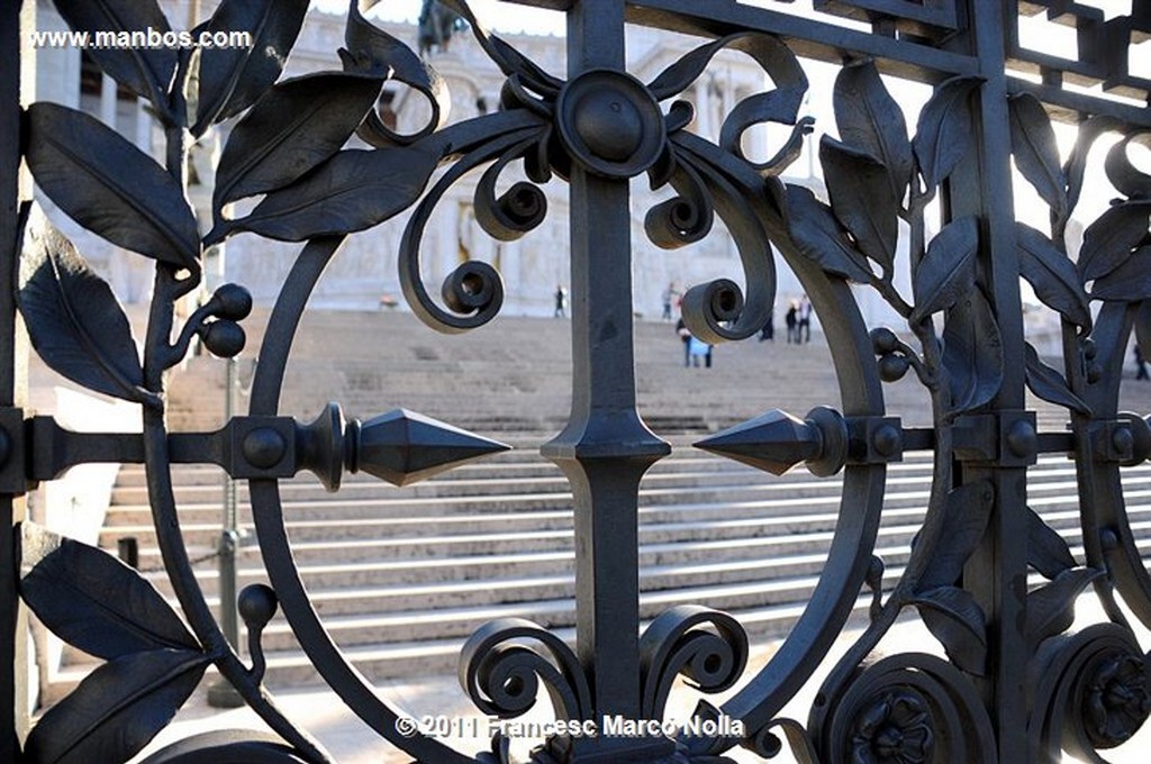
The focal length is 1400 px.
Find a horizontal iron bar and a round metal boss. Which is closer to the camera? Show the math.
Horizontal iron bar: at (129, 448), depth ≈ 111.9 cm
Round metal boss: at (610, 124), depth ≈ 126.8 cm
Compare the depths: 111.9 < 126.8
Closer: horizontal iron bar
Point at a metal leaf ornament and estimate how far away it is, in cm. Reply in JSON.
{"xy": [338, 196], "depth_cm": 118.4}
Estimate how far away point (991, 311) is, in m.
1.456
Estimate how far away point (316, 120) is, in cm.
117.7
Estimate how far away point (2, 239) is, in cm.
110.9
